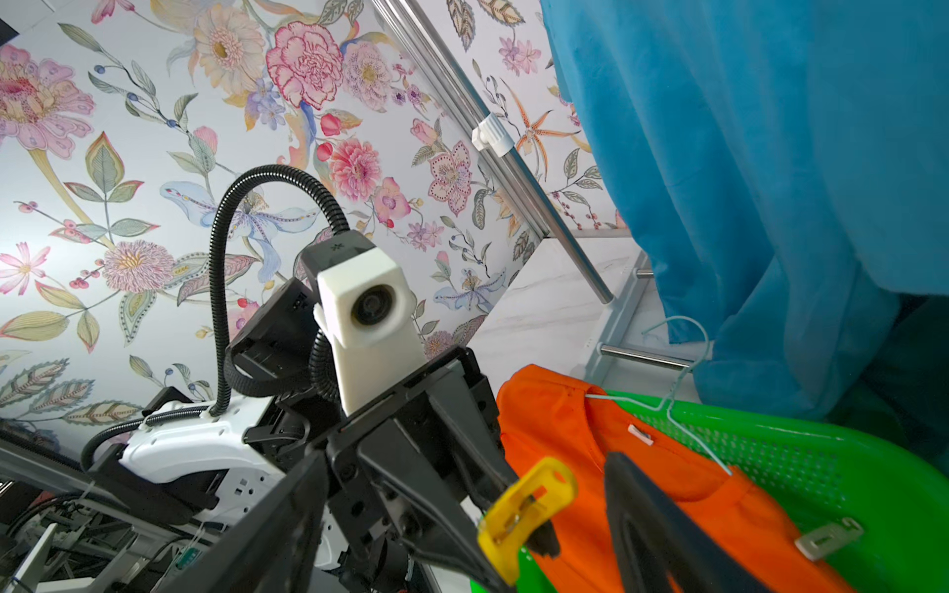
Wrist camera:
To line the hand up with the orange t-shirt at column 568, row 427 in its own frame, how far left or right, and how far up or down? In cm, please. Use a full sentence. The sideways and vertical offset from the gripper's axis to the orange t-shirt at column 568, row 427 is 13.1 cm right and 25.1 cm down.
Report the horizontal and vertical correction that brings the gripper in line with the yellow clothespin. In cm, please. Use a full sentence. To face the yellow clothespin head-on, the hand should translate 2.0 cm right and 2.4 cm down.
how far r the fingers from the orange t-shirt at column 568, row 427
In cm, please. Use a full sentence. Measured from the fingertips, the orange t-shirt is 37.1 cm away.
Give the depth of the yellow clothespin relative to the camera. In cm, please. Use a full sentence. Looking through the camera, the yellow clothespin is about 10.8 cm away.
